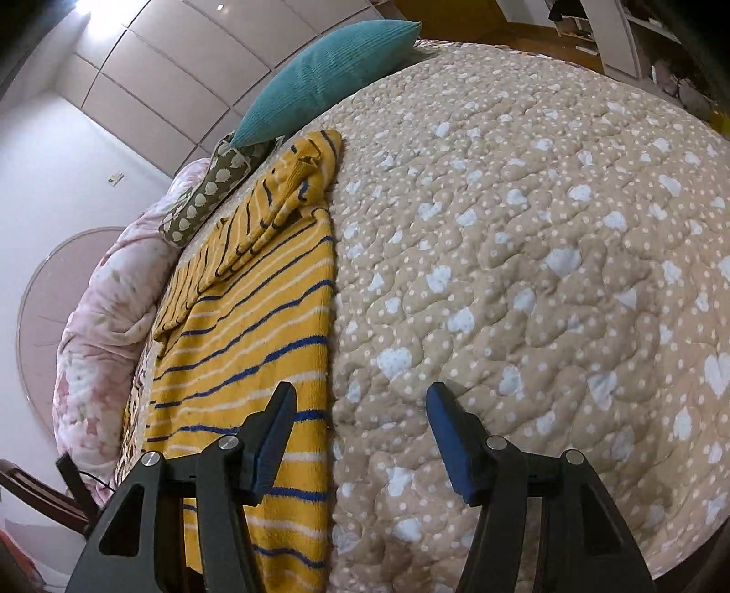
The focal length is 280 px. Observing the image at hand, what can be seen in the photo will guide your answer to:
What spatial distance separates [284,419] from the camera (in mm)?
99

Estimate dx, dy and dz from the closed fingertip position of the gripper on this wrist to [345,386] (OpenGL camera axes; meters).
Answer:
(-0.009, -0.002, -0.018)

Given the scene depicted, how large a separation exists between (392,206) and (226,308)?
20.0 cm

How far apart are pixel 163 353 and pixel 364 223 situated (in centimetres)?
40.6

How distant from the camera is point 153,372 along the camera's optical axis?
0.415 meters

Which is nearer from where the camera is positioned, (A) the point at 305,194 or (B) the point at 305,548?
(B) the point at 305,548

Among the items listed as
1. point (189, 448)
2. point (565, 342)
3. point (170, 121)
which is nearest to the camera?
point (565, 342)

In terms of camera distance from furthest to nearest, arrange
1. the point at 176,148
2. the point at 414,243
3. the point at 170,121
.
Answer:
the point at 176,148
the point at 170,121
the point at 414,243

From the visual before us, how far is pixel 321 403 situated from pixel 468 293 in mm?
92

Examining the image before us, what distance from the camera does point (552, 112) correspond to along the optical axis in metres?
0.132

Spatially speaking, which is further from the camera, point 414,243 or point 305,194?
point 305,194

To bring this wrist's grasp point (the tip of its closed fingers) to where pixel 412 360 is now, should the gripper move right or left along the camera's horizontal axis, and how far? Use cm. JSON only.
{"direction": "right", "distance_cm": 2.3}

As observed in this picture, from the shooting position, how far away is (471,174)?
15.7cm

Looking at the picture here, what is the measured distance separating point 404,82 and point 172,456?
1.776 ft

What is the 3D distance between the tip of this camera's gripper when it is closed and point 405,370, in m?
0.023

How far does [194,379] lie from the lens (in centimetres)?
25.6

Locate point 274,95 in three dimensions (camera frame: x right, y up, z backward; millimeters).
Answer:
(-158, 405, -383)

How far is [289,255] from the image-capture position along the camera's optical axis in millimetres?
230

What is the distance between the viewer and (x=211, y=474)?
0.198 ft

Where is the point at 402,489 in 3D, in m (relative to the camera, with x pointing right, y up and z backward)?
(0.018, -0.076, -0.104)

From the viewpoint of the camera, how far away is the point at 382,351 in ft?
0.467

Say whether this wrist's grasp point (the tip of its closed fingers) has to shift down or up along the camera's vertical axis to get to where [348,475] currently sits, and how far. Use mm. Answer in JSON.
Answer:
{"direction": "down", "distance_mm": 43}

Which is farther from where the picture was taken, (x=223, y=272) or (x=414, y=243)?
(x=223, y=272)

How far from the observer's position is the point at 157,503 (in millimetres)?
45

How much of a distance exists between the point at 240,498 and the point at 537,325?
123 mm

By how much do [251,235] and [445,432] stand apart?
0.263 metres

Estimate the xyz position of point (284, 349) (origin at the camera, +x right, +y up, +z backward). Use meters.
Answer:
(-0.047, -0.022, -0.169)
